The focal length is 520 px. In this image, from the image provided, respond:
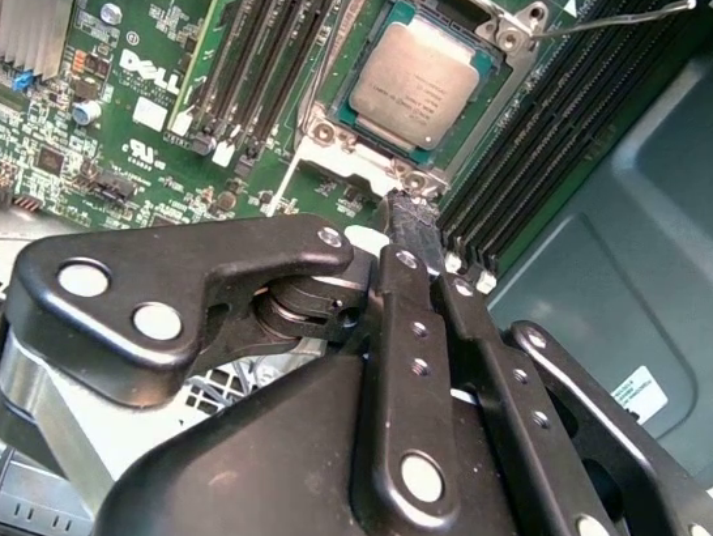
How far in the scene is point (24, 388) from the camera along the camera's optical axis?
0.238 feet

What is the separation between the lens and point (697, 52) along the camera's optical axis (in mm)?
204

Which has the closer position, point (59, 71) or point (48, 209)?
point (59, 71)

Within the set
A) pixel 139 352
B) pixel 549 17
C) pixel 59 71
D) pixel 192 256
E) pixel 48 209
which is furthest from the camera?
pixel 48 209

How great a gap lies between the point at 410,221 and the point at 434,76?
0.270 ft

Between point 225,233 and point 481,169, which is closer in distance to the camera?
point 225,233

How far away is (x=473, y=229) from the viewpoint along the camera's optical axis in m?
0.247

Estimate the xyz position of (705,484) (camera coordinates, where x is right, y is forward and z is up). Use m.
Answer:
(0.084, 0.124, -0.052)

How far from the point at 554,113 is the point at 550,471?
0.180 m

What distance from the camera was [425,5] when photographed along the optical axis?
0.641 ft

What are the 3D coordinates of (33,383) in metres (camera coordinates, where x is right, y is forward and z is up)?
(-0.044, 0.071, -0.016)

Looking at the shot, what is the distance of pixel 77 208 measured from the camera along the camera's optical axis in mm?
257

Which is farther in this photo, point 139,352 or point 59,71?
point 59,71

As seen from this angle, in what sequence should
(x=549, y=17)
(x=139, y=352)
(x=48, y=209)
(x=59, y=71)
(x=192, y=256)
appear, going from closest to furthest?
1. (x=139, y=352)
2. (x=192, y=256)
3. (x=549, y=17)
4. (x=59, y=71)
5. (x=48, y=209)

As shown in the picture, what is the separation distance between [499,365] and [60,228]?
265 millimetres

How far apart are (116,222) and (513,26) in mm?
206

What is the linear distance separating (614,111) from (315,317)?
174mm

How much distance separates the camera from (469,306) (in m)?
0.121

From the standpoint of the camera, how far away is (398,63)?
20.3cm

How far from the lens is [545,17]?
0.198m

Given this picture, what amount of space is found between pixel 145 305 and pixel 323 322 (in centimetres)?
4.8

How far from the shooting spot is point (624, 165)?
21.9 centimetres

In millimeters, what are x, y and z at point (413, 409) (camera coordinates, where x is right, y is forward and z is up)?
(8, 73, -20)
